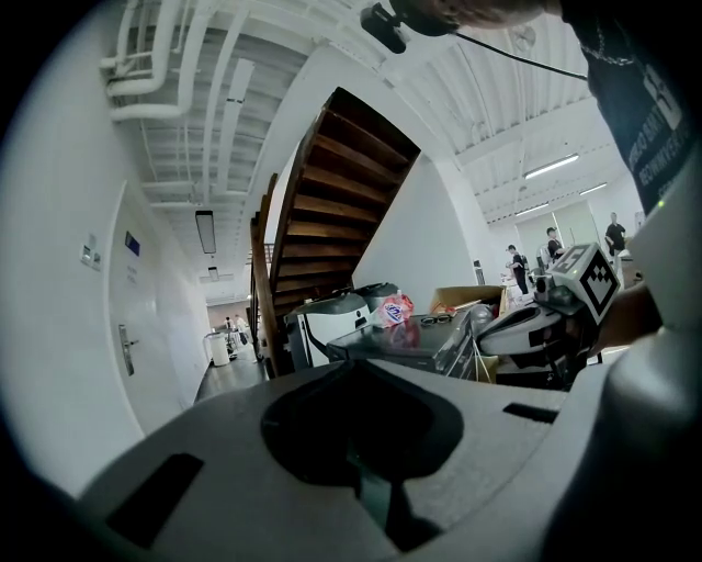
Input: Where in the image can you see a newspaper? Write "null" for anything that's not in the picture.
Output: null
Input: The surface at x=294, y=227 — depth? Round it. Answer in a sentence.
Output: That's 1.6 m.
Input: Is the surface at x=441, y=253 nearer the camera than the surface at x=393, y=212, or is it the reverse? Tell me briefly.
Output: the surface at x=441, y=253
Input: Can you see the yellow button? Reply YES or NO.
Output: NO
